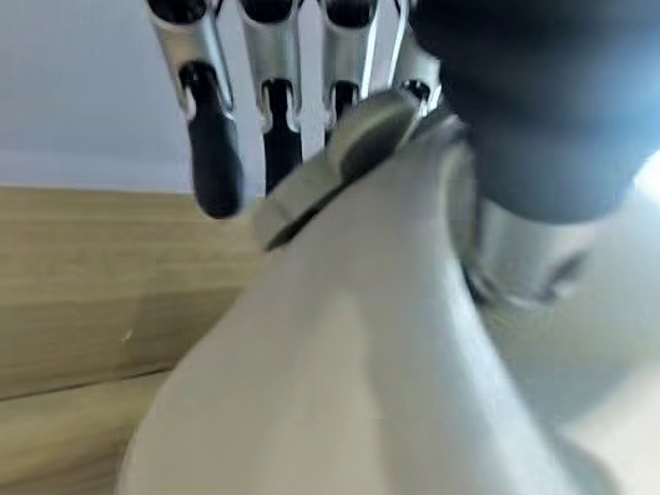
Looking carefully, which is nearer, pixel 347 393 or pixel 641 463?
pixel 347 393

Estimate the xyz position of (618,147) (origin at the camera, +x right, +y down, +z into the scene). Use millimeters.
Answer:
(42, -14, 58)

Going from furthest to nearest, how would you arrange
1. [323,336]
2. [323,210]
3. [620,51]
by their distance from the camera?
[323,210] → [323,336] → [620,51]

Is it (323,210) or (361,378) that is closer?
(361,378)

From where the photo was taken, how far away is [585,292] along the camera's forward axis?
106 mm

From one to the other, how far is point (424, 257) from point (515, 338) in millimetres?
33

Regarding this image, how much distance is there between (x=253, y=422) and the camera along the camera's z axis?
74 mm

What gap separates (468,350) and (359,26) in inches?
4.08

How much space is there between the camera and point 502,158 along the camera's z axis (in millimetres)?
65

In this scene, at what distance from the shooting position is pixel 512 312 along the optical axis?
0.268 feet

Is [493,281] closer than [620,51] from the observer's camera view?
No

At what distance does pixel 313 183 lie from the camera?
3.82 inches

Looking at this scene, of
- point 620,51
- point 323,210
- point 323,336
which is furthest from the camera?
point 323,210

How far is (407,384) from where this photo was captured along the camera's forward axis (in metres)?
0.064

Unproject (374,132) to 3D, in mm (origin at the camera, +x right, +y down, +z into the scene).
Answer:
(10, -27, 92)

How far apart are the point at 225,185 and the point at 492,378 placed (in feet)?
0.354

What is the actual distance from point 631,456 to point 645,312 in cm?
3.8

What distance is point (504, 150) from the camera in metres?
0.063

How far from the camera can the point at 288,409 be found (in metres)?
0.071

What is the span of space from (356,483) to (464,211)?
53 mm

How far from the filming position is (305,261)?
0.086 meters

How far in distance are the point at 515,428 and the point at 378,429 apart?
2.2 cm

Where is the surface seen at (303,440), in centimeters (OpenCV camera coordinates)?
(-0.5, 3.4, 6.7)
